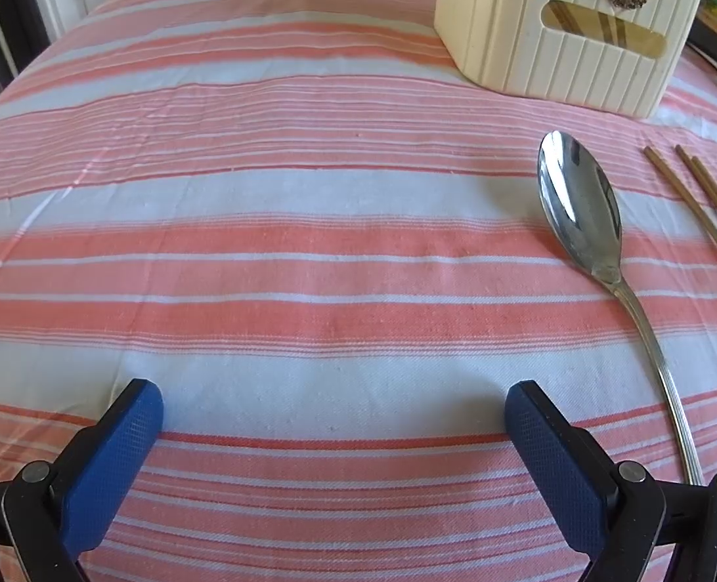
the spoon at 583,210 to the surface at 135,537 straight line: 18.5 cm
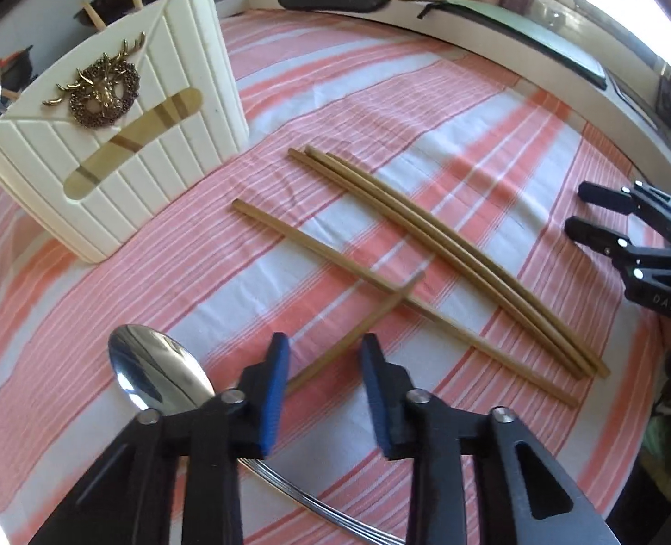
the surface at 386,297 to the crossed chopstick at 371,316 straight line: 1.2 cm
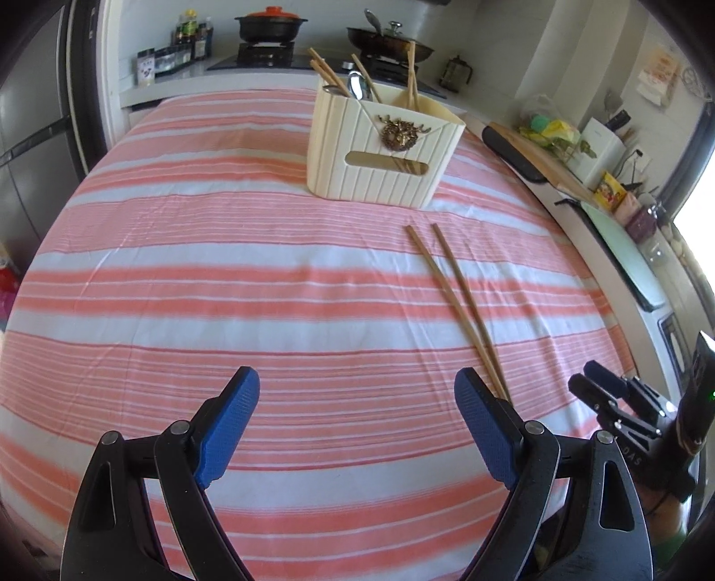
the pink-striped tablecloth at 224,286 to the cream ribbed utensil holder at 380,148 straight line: 20.2 cm
